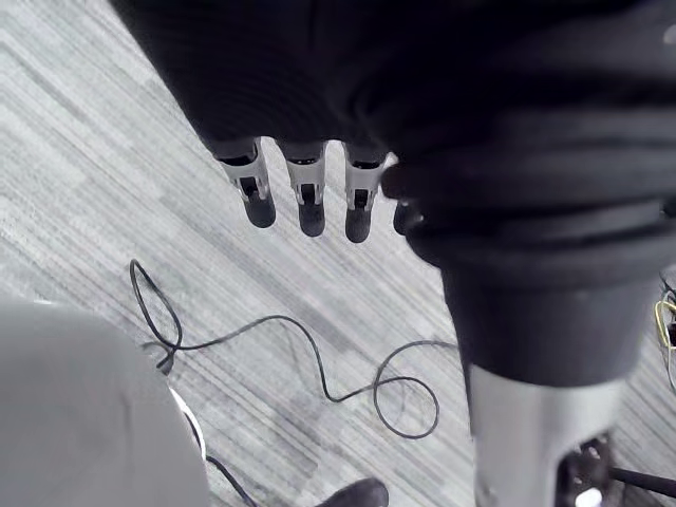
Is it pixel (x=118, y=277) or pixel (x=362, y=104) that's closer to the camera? pixel (x=362, y=104)
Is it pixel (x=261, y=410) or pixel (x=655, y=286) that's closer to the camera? pixel (x=655, y=286)
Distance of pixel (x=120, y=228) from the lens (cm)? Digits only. 51.3
